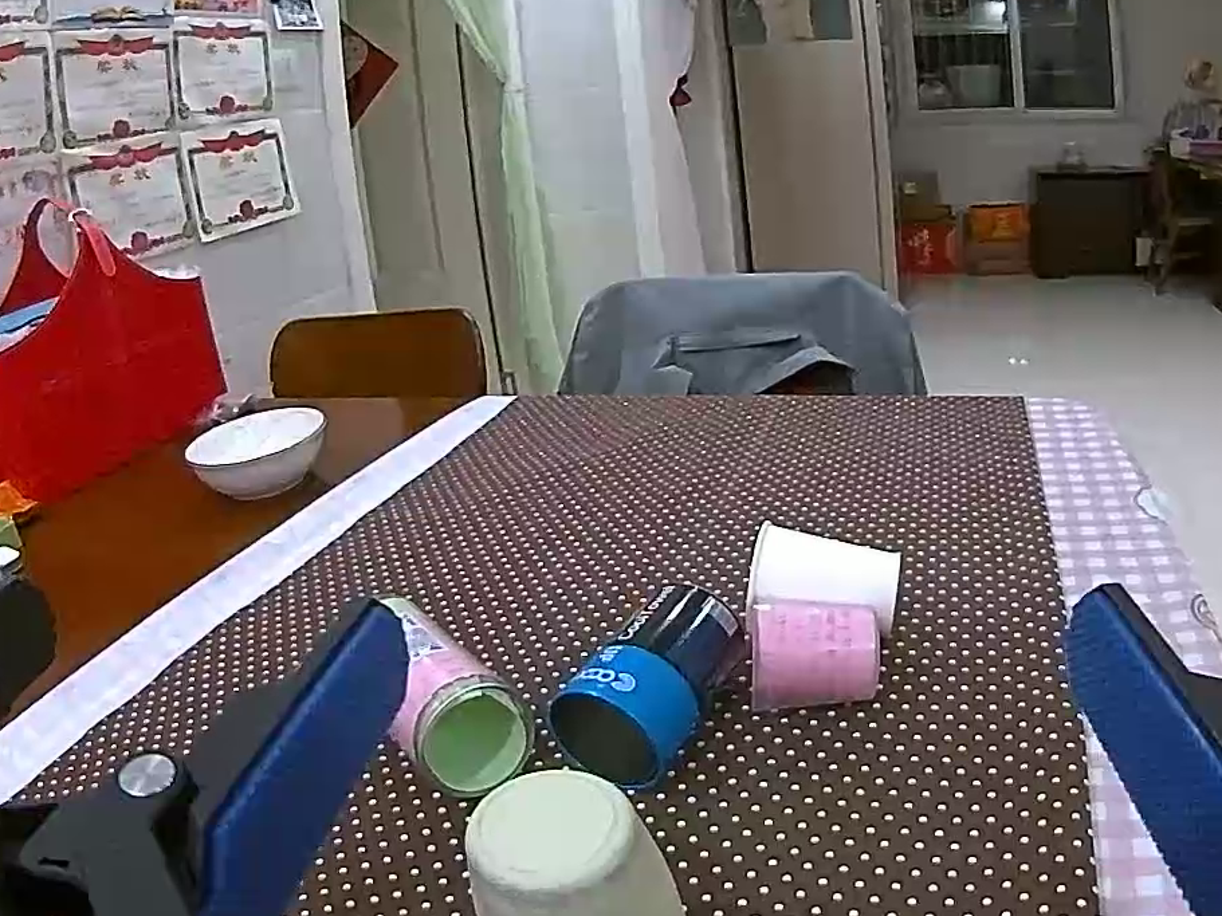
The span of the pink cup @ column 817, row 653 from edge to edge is 7cm.
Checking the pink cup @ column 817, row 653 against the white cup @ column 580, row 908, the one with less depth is the white cup.
